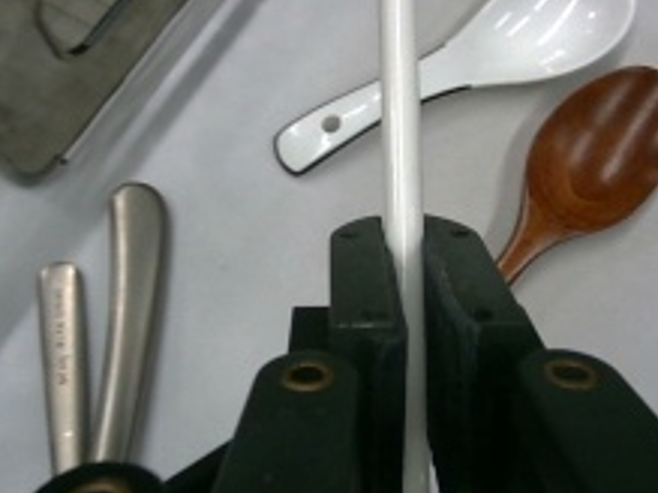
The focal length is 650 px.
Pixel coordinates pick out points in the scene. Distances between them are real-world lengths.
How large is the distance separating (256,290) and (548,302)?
93mm

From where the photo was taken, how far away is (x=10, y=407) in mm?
196

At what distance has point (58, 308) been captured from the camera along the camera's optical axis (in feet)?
0.662

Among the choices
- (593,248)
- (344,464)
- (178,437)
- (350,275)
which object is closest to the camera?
(344,464)

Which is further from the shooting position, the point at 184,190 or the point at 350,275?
the point at 184,190

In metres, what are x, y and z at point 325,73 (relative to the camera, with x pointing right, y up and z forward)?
(-0.001, 0.062, 0.231)

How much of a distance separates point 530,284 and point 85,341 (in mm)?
141

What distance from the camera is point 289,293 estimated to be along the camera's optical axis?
0.208m

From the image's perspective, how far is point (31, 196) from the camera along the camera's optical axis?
0.705 ft

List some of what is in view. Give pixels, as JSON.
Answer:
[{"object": "long white plastic chopstick", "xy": [398, 46]}]

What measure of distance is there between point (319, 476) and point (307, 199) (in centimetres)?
16.4

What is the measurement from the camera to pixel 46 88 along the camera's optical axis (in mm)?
189

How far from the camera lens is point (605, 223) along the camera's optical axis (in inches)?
8.11

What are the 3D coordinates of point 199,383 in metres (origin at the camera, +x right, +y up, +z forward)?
(-0.039, -0.041, 0.199)

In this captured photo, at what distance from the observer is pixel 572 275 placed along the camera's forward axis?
0.694ft

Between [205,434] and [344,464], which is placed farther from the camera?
[205,434]

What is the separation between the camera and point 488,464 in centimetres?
7.7

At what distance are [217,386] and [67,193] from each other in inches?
3.18
